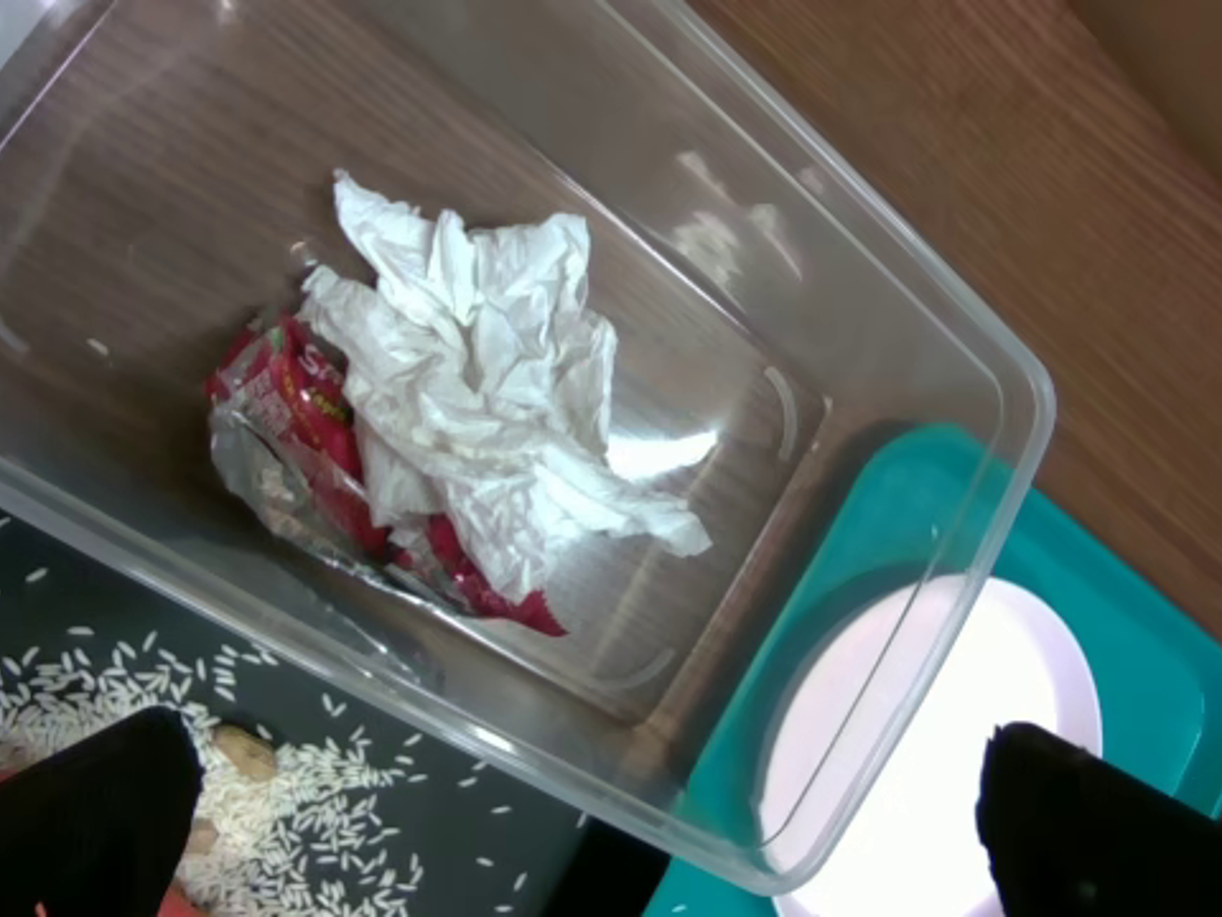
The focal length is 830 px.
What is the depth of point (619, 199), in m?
0.31
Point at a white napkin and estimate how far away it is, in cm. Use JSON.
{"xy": [477, 347], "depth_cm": 26.6}
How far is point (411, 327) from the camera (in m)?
0.26
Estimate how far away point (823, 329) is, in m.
0.33
